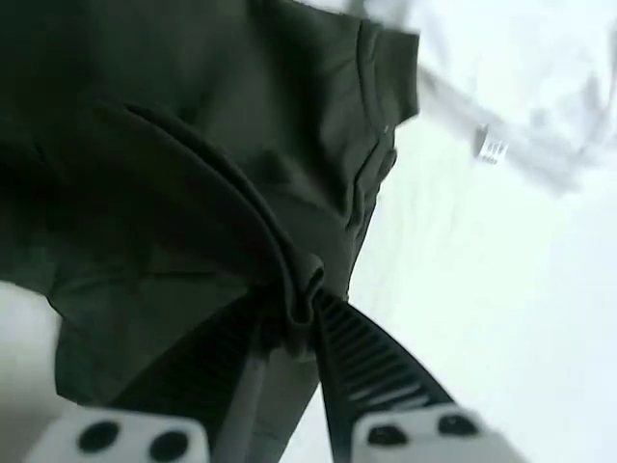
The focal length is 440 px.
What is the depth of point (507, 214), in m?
0.24
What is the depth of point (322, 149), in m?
0.20
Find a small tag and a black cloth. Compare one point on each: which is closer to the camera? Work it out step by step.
Small tag: at (494, 149), depth ≈ 23.6 cm
Black cloth: at (252, 144), depth ≈ 19.5 cm
Comparison: 19.5 < 23.6
Closer to the camera: black cloth
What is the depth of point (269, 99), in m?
0.20
